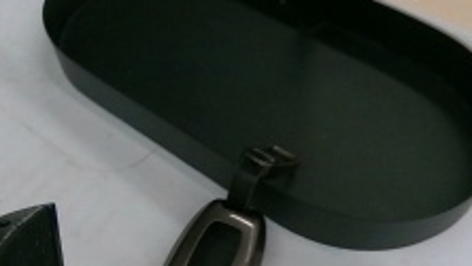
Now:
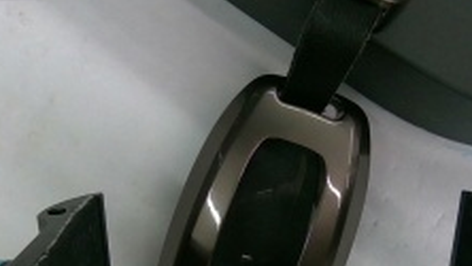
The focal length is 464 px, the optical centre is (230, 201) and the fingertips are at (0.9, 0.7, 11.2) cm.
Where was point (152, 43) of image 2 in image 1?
[167, 192]
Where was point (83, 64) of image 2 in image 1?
[131, 200]
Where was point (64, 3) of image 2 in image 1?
[128, 174]
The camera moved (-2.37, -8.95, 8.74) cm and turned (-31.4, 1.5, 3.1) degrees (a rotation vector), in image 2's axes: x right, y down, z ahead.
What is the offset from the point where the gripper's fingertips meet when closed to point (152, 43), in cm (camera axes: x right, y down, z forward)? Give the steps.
Same point in image 1: (167, 192)
Lens distortion: small
With the camera's turn undone = (167, 192) rotated by (31.4, -1.5, -3.1) degrees = (133, -90)
Disparity in y = -90 − 43 = -133 px
Pixels from centre = -90 − 201 = -291 px
Depth = (focal length × move down − pixels from centre × move ahead) / disparity = (464 × (-8.95) − (-291) × 8.74) / (-133) = (-4152.8 − (-2543.34)) / (-133) = -1609.46 / (-133) = 12.1 cm
Right of the camera = (x − centre x) × depth / focal length = (152 − 230) × 12.1 / 464 = -2.0 cm
Down from the camera = (y − centre y) × depth / focal length = (43 − 201) × 12.1 / 464 = -4.1 cm
From the fingertips = (right, down, depth) − fingertips = (-2.0, -4.1, 12.1) − (0.9, 0.7, 11.2) = (-2.9, -4.8, 0.9) cm
Between the fingers? no
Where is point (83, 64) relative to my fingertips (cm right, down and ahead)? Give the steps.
Same point in image 1: (131, 200)
Lens distortion: small
With the camera's turn undone = (131, 200) rotated by (31.4, -1.5, -3.1) degrees = (92, -77)
Disparity in y = -77 − 64 = -141 px
Pixels from centre = -77 − 201 = -278 px
Depth = (focal length × move down − pixels from centre × move ahead) / disparity = (464 × (-8.95) − (-278) × 8.74) / (-141) = (-4152.8 − (-2429.72)) / (-141) = -1723.08 / (-141) = 12.2 cm
Right of the camera = (x − centre x) × depth / focal length = (83 − 230) × 12.2 / 464 = -3.9 cm
Down from the camera = (y − centre y) × depth / focal length = (64 − 201) × 12.2 / 464 = -3.6 cm
From the fingertips = (right, down, depth) − fingertips = (-3.9, -3.6, 12.2) − (0.9, 0.7, 11.2) = (-4.8, -4.3, 1.0) cm
Between the fingers? no
